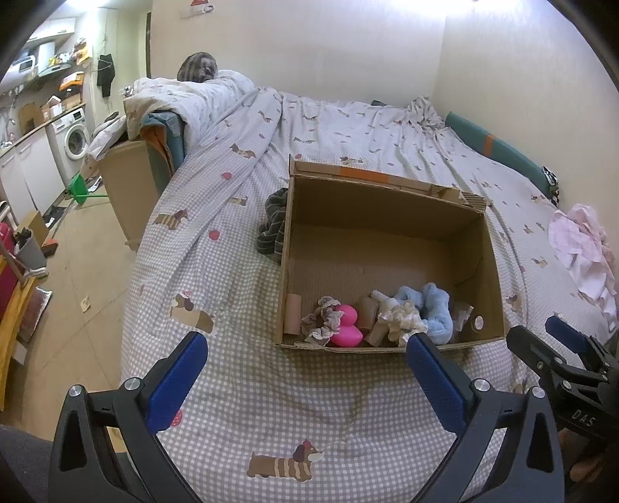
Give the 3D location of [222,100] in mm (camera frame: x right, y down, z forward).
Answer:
(-302, -582, 669)

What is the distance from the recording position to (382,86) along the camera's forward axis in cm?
134.5

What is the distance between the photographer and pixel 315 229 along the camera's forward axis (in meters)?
0.35

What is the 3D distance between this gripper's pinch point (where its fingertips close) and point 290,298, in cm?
16.8

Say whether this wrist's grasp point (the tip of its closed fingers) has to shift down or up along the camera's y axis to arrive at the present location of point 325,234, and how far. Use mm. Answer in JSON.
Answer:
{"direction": "up", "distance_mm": 77}

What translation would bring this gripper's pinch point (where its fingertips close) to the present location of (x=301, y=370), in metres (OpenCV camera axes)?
(-0.005, 0.085, 0.118)

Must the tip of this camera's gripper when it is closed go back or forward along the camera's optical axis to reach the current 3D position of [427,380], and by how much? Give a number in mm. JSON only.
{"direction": "back", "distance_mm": 51}

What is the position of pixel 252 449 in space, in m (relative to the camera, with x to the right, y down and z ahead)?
(-0.056, 0.190, 0.185)

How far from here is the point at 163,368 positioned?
7.1cm

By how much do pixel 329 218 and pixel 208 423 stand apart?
12.00 inches

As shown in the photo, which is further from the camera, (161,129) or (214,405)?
(161,129)

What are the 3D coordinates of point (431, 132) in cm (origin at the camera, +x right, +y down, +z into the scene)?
(78.7, -82.5, 118.6)

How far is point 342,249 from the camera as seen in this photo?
34.5cm

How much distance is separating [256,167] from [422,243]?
0.46 meters

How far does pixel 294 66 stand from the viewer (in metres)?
1.23

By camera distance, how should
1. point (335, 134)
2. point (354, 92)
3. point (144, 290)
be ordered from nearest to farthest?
point (144, 290) < point (335, 134) < point (354, 92)

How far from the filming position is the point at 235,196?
48.1 centimetres

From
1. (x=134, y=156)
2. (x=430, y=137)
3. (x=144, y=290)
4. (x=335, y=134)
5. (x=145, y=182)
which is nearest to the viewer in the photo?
(x=144, y=290)

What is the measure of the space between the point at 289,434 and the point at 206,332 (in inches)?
6.11

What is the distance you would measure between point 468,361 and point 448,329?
7.1cm

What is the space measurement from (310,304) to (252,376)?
12.1 centimetres

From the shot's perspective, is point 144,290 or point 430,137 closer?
point 144,290

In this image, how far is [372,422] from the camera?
21.0 centimetres

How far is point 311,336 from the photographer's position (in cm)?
24.3

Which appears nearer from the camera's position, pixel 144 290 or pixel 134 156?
pixel 144 290

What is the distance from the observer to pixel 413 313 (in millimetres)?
259

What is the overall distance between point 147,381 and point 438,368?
0.11m
